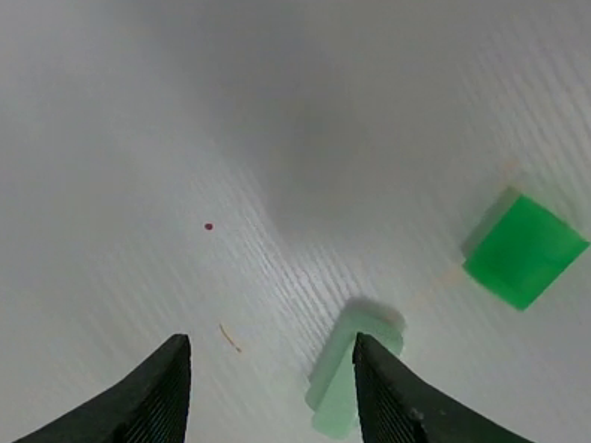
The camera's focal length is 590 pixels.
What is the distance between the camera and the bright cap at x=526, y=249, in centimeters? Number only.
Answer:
18.8
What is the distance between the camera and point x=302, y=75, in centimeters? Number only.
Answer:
19.6
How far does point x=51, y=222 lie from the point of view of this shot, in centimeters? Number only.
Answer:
22.2
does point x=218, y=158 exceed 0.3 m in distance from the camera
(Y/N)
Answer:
N
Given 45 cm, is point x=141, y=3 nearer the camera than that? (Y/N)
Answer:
Y
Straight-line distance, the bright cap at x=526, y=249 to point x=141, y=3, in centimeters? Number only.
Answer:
14.9
